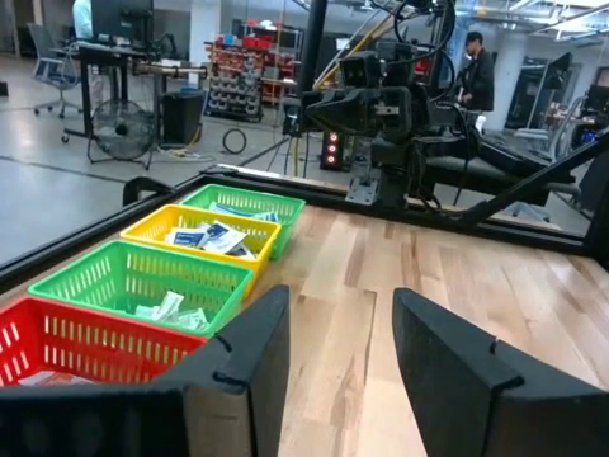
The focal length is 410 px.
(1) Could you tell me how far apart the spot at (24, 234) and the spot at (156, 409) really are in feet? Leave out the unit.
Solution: 7.7
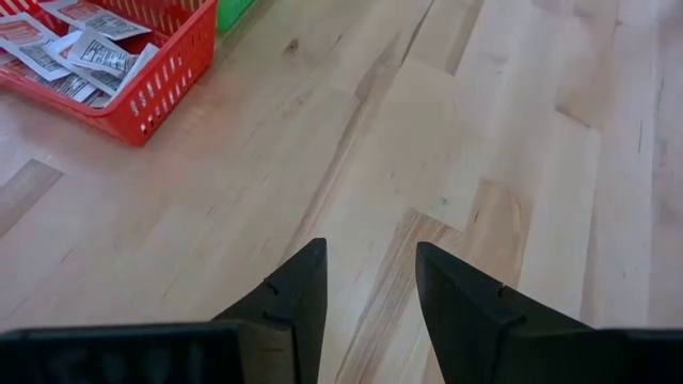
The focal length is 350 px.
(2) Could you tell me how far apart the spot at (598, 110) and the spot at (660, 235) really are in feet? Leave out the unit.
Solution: 0.4
